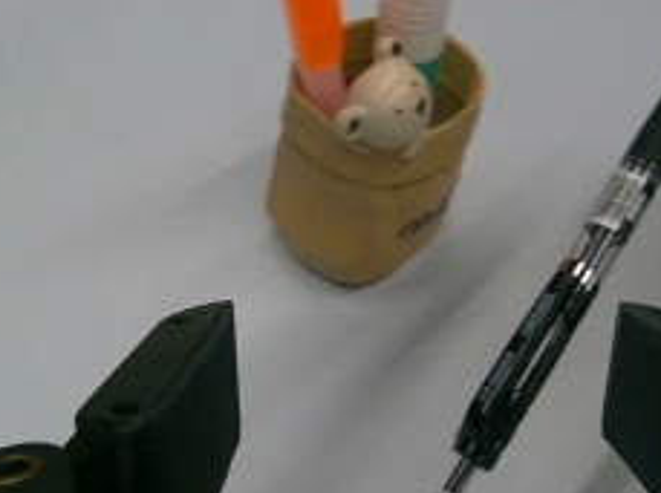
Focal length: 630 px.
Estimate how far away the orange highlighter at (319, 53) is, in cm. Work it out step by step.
Physical size ≈ 1.5 cm
Edges: (295, 57), (341, 51)
Size in pixels = √((341 − 295)² + (57 − 51)²) = 46 px
Distance = focal length × physical size / size in pixels = 630 × 1.5 / 46 = 20.5 cm
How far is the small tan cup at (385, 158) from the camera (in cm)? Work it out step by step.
Physical size ≈ 6.8 cm
Edges: (283, 132), (456, 176)
Size in pixels = √((456 − 283)² + (176 − 132)²) = 179 px
Distance = focal length × physical size / size in pixels = 630 × 6.8 / 179 = 23.9 cm
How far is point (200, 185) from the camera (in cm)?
29.4
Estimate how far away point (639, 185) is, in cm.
15.3
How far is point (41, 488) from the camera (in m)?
0.066
